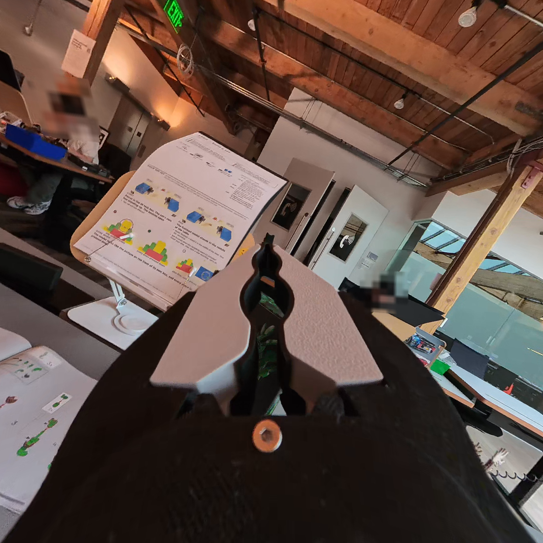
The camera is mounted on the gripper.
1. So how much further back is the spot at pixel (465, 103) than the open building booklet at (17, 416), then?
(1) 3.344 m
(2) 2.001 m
2
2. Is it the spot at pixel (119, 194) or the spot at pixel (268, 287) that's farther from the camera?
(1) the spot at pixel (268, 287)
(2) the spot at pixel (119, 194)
1
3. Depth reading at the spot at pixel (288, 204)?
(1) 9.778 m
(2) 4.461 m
2
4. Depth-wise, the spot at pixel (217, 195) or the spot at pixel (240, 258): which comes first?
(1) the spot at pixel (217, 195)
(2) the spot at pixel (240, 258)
2
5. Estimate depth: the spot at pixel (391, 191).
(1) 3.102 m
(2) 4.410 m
2
